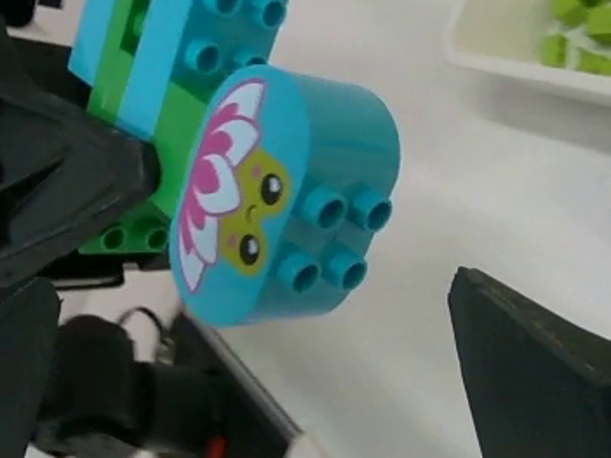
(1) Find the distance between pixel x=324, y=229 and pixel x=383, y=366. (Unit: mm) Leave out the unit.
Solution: 272
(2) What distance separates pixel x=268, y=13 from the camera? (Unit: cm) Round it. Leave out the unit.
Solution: 18
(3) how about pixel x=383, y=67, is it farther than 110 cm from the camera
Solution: No.
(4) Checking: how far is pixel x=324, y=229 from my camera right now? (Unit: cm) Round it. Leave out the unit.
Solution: 14
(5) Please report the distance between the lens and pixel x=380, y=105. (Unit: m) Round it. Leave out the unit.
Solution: 0.15
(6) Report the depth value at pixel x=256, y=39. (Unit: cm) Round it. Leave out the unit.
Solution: 18
